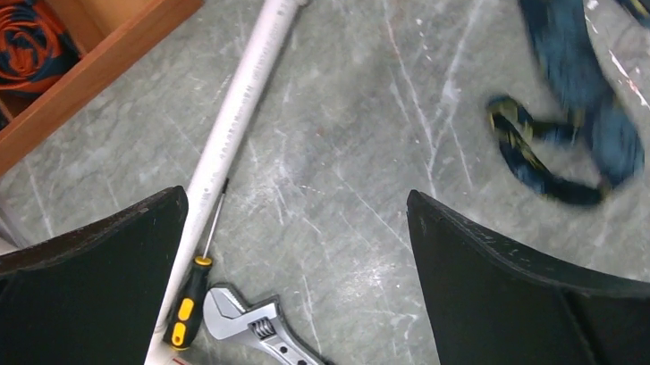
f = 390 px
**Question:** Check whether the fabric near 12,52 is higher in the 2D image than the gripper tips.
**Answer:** Yes.

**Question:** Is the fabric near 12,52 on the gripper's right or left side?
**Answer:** Left.

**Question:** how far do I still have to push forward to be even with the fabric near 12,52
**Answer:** Approx. 17.1 cm.

